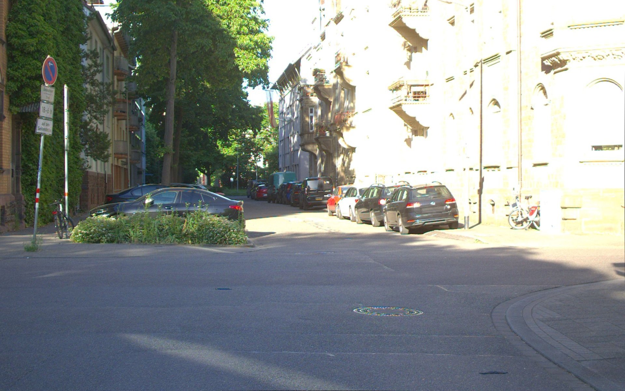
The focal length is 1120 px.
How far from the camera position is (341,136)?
76.0m

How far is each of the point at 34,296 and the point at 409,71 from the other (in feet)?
132

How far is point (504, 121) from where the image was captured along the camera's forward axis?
3611 cm

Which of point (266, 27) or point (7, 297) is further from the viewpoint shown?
point (266, 27)

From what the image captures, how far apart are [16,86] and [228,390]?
2476cm

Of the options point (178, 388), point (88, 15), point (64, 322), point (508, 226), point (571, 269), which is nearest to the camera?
point (178, 388)

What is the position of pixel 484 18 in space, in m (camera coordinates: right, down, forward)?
(5.81, -5.76, 37.27)

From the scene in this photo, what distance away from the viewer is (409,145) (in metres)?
52.6

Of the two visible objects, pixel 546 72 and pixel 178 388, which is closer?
pixel 178 388

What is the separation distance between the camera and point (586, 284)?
16.0m

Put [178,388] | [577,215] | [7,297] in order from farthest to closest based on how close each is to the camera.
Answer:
[577,215], [7,297], [178,388]

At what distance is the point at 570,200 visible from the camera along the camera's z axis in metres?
29.1

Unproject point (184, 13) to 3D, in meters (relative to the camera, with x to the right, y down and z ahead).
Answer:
(-5.15, -7.19, 45.48)

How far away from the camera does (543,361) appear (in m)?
9.46

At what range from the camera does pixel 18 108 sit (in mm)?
31456

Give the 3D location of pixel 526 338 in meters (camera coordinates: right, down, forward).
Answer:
(2.05, 1.39, 10.60)

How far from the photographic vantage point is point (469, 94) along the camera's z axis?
40.7 m

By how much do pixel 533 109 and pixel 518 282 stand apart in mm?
17660

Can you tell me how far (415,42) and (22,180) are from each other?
75.4 ft

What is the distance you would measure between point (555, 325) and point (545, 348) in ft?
5.02

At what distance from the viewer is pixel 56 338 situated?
10.3m

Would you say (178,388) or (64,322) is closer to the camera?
(178,388)

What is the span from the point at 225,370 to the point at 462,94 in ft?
112
